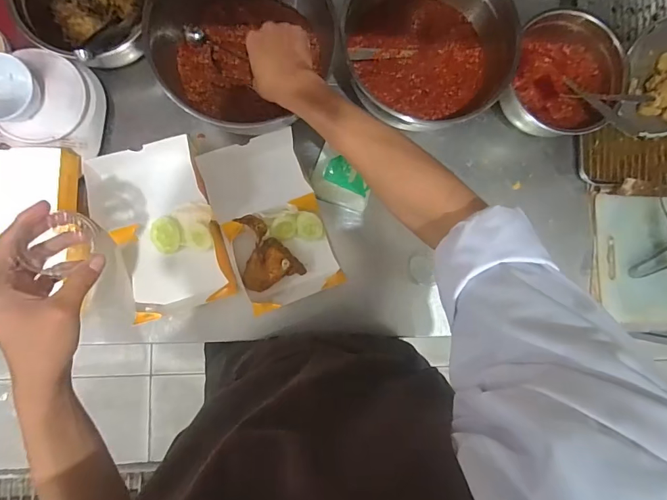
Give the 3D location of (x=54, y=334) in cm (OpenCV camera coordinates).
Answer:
(-23.1, 6.9, 33.9)

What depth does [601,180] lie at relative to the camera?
0.690 meters

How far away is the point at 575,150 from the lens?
70.2 centimetres

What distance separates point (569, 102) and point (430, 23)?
0.258m

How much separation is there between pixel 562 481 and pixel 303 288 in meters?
0.516

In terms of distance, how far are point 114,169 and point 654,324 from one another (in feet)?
3.105

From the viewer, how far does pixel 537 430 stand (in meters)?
0.174

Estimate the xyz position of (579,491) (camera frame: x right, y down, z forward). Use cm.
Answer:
(9.3, 9.1, 15.3)

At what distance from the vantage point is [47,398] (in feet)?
1.134

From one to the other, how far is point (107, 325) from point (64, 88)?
0.359 meters

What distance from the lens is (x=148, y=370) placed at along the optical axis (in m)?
1.451

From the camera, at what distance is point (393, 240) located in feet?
2.459

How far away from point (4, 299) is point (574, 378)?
40.4 centimetres

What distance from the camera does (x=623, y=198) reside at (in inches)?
26.79

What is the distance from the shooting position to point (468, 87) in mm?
639

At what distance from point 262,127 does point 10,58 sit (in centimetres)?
36.3

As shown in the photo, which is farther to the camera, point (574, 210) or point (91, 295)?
point (574, 210)

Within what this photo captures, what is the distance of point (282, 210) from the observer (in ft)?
2.059

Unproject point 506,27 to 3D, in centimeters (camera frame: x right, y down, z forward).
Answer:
(25.6, -32.9, 59.1)

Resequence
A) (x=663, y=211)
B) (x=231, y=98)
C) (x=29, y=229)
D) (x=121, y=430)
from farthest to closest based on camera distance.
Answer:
(x=121, y=430)
(x=663, y=211)
(x=231, y=98)
(x=29, y=229)

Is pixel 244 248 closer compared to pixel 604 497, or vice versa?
pixel 604 497

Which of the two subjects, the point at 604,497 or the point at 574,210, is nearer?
the point at 604,497

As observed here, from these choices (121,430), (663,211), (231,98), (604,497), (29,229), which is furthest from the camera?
(121,430)
